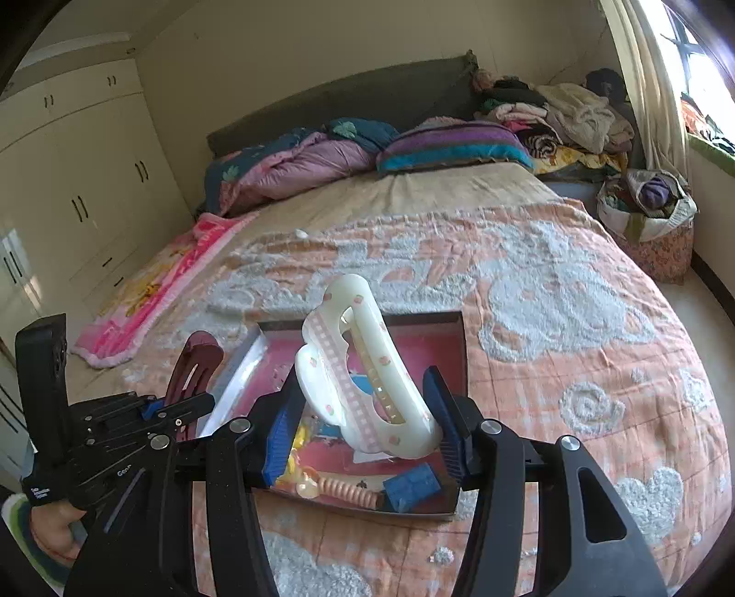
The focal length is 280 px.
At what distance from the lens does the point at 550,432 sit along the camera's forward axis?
0.20 metres

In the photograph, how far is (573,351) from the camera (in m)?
0.26

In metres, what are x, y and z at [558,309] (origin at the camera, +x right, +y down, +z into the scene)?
(0.259, 0.010, 0.315)

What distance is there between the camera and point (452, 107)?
1.46m

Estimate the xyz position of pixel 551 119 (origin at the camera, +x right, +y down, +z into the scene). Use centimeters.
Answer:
(97.8, -96.0, 100.9)

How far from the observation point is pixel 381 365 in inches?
3.90

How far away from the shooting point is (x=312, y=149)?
117.6 centimetres

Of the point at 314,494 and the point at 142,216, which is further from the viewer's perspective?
the point at 142,216

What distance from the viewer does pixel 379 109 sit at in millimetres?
1564

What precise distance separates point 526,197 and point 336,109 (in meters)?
1.58

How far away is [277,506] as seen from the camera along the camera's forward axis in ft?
0.70

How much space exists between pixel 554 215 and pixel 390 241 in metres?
0.38

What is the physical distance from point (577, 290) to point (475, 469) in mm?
387

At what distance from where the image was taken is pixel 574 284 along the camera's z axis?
1.103 feet

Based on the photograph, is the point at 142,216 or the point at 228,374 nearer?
the point at 228,374

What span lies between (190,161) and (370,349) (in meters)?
2.97

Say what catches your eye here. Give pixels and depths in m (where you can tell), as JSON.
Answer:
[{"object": "box", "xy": [454, 335], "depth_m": 0.325}, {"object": "bag", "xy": [652, 215]}, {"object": "brown clip", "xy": [193, 367], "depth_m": 0.180}]

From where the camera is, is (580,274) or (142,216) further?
(142,216)
